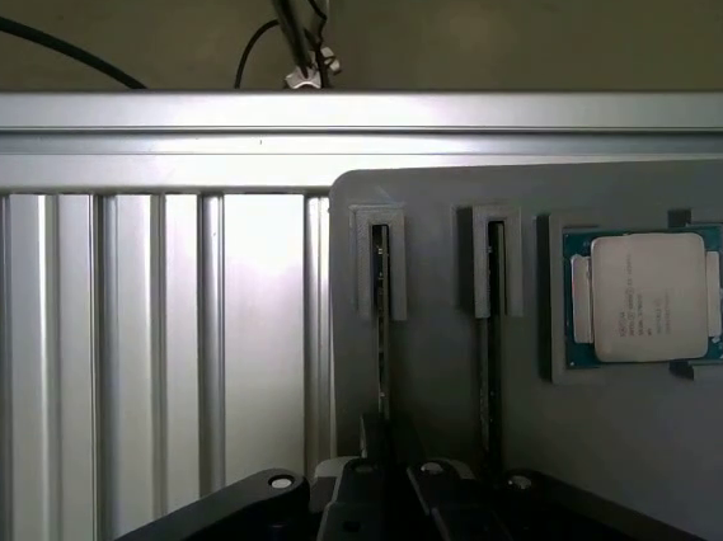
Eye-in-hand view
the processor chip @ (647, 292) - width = 39 millimeters
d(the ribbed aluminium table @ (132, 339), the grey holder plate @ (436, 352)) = 112 millimeters
